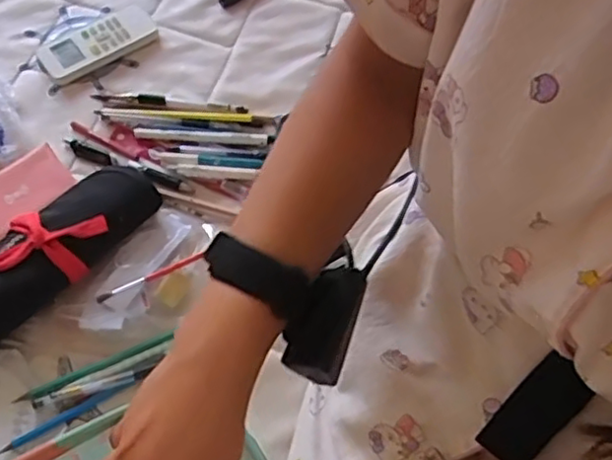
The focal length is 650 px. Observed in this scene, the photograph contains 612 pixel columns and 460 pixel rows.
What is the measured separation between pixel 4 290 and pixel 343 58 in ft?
1.125

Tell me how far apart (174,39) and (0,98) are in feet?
0.658

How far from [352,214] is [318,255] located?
1.27 inches

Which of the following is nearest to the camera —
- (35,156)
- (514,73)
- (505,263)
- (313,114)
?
(514,73)

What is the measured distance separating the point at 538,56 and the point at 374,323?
246 mm

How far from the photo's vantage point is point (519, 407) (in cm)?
39.0

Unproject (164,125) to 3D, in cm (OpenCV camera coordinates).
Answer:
(-14.6, -10.7, 66.4)

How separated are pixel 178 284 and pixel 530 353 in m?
0.320

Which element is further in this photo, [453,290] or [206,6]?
[206,6]

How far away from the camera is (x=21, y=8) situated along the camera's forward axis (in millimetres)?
742

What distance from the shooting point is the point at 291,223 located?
37.9 centimetres

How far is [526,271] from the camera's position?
1.022 feet

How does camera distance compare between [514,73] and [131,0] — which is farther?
[131,0]

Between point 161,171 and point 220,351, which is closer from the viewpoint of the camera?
point 220,351

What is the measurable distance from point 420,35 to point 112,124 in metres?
0.424

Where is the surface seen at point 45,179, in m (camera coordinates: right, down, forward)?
(-0.253, -0.049, 0.624)

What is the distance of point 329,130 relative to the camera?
37.9 cm

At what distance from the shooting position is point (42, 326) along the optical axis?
0.550 meters

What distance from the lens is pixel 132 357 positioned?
550 millimetres

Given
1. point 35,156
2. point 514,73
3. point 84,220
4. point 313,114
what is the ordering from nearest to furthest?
point 514,73 < point 313,114 < point 84,220 < point 35,156

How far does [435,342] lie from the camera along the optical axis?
0.442 m

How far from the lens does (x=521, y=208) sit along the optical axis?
0.278 meters

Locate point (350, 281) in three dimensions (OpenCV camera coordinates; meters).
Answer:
(0.028, 0.032, 0.407)
